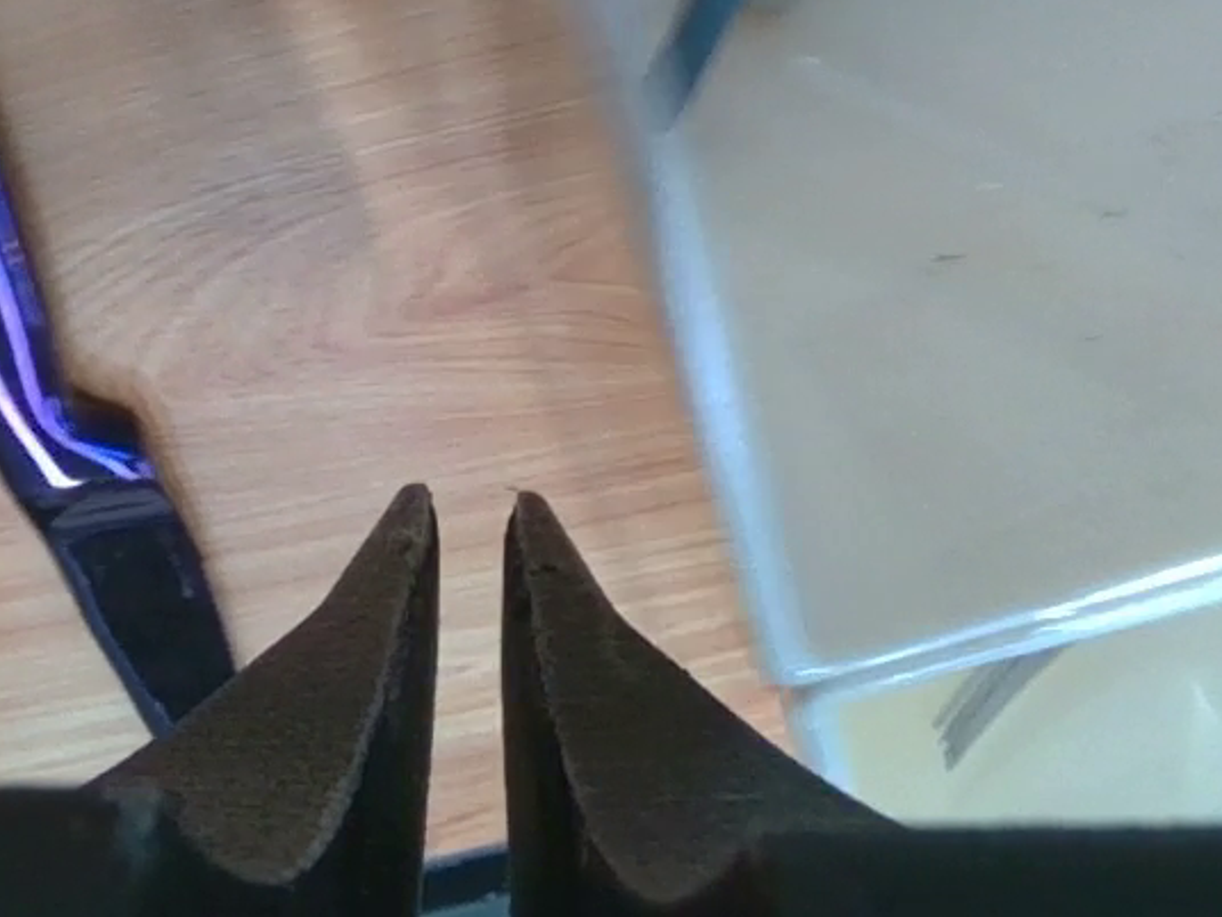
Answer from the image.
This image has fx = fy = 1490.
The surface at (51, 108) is 0.00 meters above the table.
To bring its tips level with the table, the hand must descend 0.04 meters.
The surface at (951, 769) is 0.02 meters above the table.
